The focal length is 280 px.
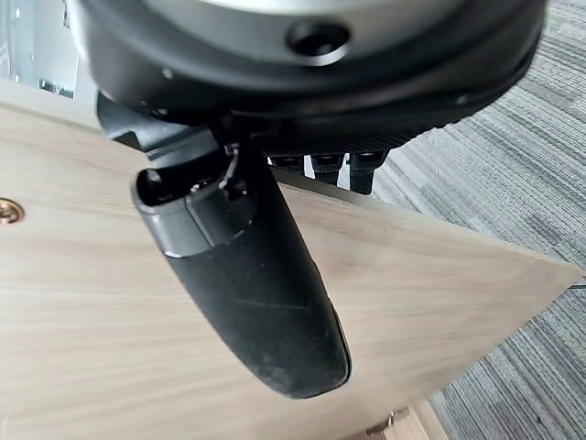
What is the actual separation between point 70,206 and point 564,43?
86.0 cm

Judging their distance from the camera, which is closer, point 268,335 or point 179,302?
point 268,335

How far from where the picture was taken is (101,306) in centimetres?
10.6

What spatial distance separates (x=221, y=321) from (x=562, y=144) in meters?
0.746

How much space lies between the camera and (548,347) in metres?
0.512

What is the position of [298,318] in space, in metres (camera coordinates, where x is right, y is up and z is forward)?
(0.002, -0.025, 0.077)

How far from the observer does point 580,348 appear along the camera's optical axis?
1.562ft

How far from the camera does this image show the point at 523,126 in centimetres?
59.7

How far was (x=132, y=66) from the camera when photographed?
4.9cm

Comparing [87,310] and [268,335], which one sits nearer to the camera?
[268,335]

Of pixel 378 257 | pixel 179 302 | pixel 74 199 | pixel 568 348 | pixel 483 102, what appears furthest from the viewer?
pixel 568 348

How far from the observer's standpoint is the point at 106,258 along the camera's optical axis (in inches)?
3.72

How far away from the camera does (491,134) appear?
64.8 cm

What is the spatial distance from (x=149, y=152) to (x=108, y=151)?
2.3 centimetres

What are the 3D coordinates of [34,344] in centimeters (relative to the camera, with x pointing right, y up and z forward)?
(-10.5, -4.7, 11.3)

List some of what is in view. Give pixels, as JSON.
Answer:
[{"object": "door panel", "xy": [72, 320]}]

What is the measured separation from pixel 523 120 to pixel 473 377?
1.850 feet

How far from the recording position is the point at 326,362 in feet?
0.292
